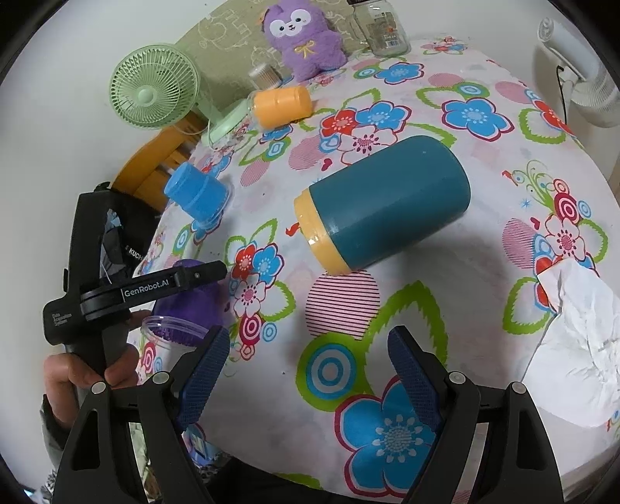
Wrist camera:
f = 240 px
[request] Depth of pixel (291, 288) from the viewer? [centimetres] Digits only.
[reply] 19.9
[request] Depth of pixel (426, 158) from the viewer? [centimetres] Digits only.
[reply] 11.9
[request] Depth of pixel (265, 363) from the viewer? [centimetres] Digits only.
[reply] 18.1
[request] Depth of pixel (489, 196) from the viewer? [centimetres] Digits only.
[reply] 13.9
